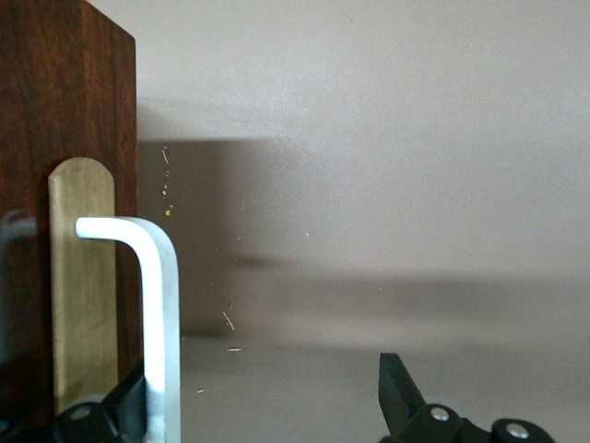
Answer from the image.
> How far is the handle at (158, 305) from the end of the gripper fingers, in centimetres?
6.7 centimetres
